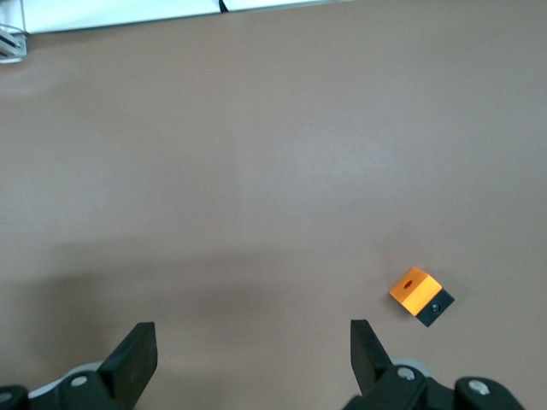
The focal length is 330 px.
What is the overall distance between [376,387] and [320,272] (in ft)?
1.842

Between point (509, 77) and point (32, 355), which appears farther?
point (32, 355)

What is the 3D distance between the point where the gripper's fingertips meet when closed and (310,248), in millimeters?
499

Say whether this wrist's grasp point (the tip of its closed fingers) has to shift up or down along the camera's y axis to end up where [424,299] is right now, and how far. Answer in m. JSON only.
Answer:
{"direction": "down", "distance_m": 0.103}

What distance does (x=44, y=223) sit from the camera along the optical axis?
26.79 inches

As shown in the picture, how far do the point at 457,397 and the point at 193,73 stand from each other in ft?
2.241

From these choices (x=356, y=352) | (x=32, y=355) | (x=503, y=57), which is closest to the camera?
(x=356, y=352)

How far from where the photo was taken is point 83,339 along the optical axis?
683mm

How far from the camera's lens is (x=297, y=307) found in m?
0.661

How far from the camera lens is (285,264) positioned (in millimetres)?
660

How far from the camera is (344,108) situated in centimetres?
64.6

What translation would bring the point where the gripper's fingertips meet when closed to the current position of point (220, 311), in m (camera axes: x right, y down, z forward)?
(-0.102, 0.153, 0.504)

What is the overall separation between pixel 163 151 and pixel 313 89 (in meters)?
0.323

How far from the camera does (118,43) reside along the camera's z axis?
2.177 ft

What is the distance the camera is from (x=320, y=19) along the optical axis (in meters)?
0.643

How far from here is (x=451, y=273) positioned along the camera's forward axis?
0.644 meters

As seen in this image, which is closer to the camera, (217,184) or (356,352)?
(356,352)

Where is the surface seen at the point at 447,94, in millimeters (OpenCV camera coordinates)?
(333, -217, 636)

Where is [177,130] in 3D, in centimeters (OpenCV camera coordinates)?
(-19.7, -15.3, 66.3)

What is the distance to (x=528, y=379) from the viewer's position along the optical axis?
25.32 inches

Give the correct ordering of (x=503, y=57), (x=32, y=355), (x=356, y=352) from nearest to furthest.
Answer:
(x=356, y=352) → (x=503, y=57) → (x=32, y=355)

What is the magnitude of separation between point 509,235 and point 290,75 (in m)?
0.530

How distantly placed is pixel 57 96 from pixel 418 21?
73.7 cm

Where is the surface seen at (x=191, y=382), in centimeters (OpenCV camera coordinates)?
(-17.2, 36.2, 67.5)

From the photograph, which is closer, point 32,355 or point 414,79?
point 414,79

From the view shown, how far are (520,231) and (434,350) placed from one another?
287mm

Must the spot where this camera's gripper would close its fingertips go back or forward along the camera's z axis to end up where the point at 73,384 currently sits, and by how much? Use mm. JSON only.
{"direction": "back", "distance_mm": 63}
